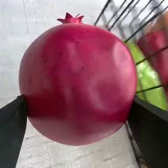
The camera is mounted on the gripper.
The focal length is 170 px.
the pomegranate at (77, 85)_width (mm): 68
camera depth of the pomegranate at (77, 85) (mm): 81
